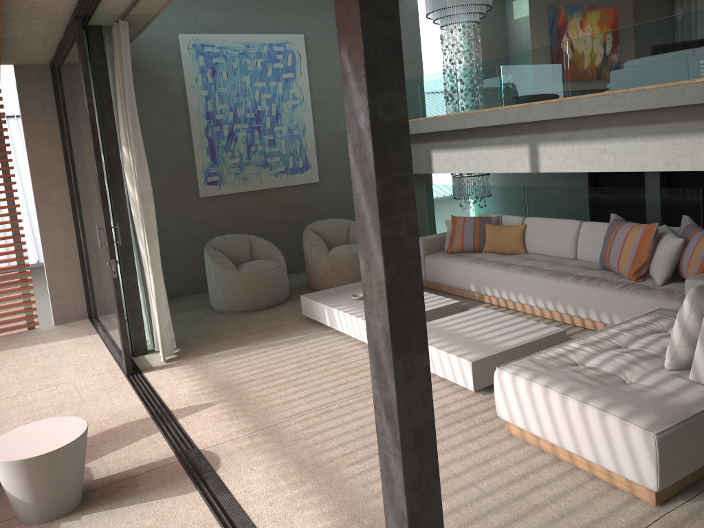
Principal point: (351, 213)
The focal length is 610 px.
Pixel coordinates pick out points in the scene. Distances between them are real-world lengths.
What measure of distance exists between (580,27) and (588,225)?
590cm

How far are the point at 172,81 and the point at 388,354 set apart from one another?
668 cm

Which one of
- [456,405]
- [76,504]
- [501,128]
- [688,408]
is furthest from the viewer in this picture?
[501,128]

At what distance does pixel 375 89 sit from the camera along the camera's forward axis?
1543mm

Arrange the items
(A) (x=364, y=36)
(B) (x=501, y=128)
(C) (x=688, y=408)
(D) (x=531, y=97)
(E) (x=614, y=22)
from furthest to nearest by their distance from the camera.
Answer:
(E) (x=614, y=22)
(B) (x=501, y=128)
(D) (x=531, y=97)
(C) (x=688, y=408)
(A) (x=364, y=36)

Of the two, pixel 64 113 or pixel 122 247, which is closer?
pixel 122 247

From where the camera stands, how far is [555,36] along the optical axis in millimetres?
10120

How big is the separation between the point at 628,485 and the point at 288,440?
1.87 m

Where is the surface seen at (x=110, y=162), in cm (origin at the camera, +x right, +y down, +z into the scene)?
(-212, -44, 534)

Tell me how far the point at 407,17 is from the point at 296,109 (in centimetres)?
241

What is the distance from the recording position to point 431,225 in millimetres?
9511

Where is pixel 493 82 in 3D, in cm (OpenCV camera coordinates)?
(165, -152, 709)

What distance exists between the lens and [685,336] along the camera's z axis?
3.09 meters

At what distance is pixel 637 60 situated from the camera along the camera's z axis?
550 centimetres

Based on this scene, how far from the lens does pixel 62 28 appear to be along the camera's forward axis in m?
5.22

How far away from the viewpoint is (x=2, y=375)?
17.9 ft

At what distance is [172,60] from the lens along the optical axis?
7.55m

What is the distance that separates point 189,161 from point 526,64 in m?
4.22

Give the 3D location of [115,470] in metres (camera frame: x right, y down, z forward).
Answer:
(-1.38, 1.50, 3.54)

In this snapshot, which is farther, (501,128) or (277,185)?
(277,185)

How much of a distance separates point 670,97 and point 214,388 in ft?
14.4

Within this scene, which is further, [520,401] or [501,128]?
[501,128]

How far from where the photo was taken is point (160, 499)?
10.5ft
